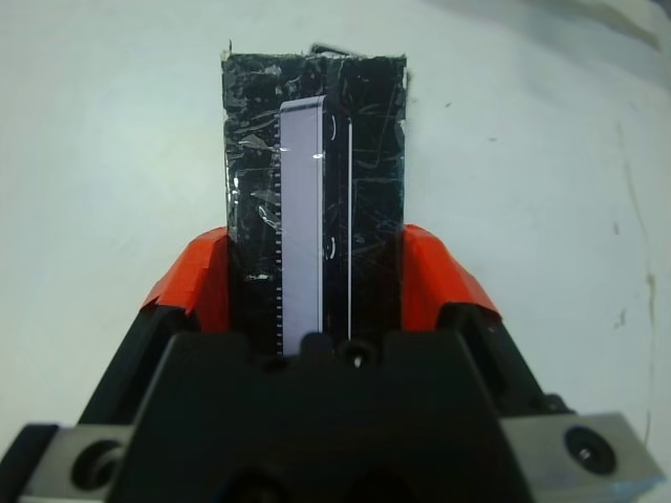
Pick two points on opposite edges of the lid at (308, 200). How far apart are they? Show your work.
Real size ≈ 6.1 cm
Edges: (226, 203), (402, 198)
Apparent size = √((402 − 226)² + (203 − 198)²) = 176 px
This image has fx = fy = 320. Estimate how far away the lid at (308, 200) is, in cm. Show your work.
Distance from the camera = focal length × real size / apparent size = 320 × 6.1 / 176 = 11.1 cm
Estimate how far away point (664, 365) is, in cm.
16.0
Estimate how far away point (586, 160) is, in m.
0.19
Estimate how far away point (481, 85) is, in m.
0.19
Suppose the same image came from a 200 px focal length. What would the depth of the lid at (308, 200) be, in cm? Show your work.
Distance from the camera = focal length × real size / apparent size = 200 × 6.1 / 176 = 6.9 cm
